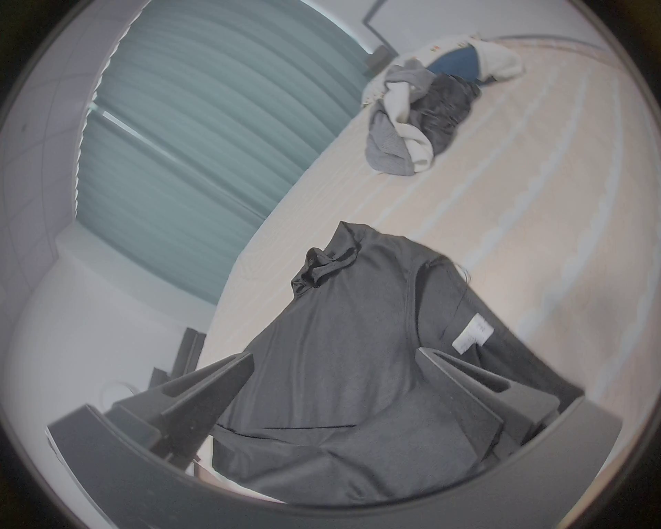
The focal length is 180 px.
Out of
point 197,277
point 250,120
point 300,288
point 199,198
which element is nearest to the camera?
point 300,288

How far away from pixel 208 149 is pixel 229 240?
908mm

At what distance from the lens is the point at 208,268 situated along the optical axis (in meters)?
1.89

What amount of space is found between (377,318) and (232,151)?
1661 mm

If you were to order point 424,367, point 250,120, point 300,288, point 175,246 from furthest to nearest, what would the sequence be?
point 175,246
point 250,120
point 300,288
point 424,367

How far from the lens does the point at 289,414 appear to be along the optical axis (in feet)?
0.67

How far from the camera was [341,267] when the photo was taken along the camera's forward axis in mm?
283

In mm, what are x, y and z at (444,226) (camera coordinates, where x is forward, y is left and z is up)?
(184, -134, 45)

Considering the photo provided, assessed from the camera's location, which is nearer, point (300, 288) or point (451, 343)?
point (451, 343)

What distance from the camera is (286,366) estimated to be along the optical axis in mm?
261

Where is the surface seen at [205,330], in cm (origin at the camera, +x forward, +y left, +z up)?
(199.3, 166.9, -87.4)

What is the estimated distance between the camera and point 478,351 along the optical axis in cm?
10.5

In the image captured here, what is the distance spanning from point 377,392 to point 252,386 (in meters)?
0.28

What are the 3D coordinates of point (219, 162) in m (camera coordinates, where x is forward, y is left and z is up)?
(1.235, 0.938, 0.867)

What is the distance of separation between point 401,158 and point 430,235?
160 millimetres

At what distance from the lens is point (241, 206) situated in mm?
1519

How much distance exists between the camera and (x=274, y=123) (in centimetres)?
113.6

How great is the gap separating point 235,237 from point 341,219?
1.68m

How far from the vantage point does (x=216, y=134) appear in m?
1.08

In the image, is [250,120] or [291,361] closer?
[291,361]

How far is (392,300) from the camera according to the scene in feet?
0.62

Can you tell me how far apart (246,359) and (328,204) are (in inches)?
17.59
